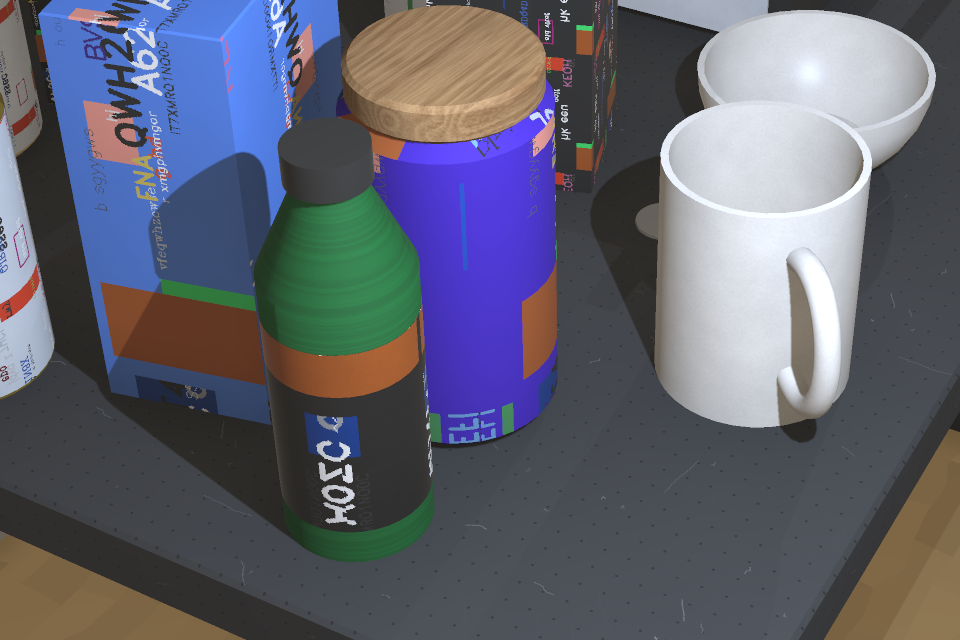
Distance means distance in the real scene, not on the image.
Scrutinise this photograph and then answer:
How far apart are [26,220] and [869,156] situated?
0.319m

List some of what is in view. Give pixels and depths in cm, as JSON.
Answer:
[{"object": "jar", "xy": [468, 202], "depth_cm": 68.3}, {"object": "mug", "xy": [759, 262], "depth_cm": 71.4}]

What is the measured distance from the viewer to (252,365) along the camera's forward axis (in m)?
0.754

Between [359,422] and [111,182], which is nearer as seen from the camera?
[359,422]

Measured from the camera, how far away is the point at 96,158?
715 millimetres

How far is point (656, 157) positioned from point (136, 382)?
0.879ft

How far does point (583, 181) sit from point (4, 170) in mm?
264

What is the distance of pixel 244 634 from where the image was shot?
2.368 feet

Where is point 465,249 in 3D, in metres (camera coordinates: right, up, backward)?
(-0.005, 0.025, -0.696)

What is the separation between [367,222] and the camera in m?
0.641

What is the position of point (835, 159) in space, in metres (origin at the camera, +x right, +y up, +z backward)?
(0.134, 0.061, -0.755)

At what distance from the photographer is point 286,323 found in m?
0.651

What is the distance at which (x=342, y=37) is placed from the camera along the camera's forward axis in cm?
100.0

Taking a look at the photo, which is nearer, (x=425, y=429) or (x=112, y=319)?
(x=425, y=429)

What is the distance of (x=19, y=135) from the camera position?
91.5 centimetres

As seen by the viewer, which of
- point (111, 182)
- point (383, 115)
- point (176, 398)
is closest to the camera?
point (383, 115)

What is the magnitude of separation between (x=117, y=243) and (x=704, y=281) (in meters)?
0.217

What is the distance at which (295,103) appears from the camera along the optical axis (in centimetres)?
73.7
